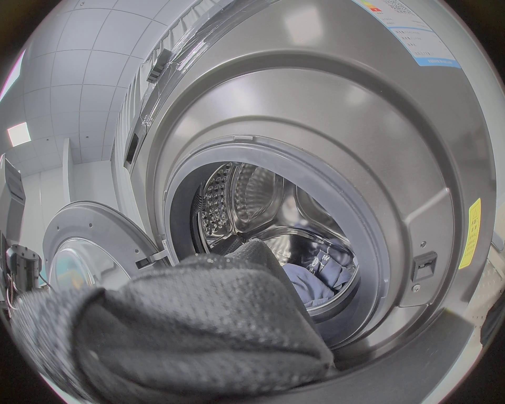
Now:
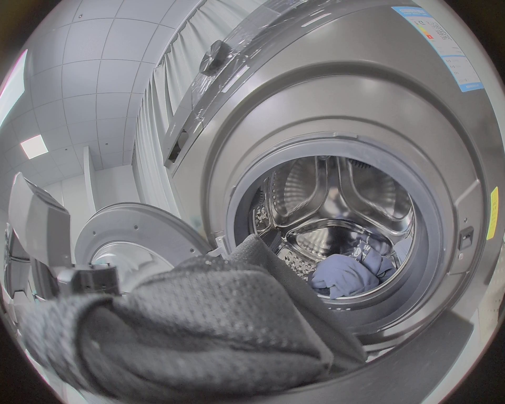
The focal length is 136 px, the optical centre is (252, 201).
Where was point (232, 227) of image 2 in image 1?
[169, 231]
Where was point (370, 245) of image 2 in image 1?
[330, 255]
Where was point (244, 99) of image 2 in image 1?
[171, 107]
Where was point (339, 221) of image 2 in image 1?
[297, 230]
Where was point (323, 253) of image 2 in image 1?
[284, 261]
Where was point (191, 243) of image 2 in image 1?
[136, 243]
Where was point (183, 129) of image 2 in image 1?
[134, 133]
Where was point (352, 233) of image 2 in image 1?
[312, 243]
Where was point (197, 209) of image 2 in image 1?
[146, 211]
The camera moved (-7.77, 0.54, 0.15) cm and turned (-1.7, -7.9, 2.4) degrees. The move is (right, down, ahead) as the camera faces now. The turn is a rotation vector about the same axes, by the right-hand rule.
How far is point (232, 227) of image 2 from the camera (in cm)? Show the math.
In image 1: (169, 231)
Lens distortion: too large to triangulate
Depth ≈ 23.3 cm
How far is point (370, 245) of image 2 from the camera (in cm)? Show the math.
In image 1: (330, 255)
Lens distortion: too large to triangulate
Depth ≈ 33.7 cm
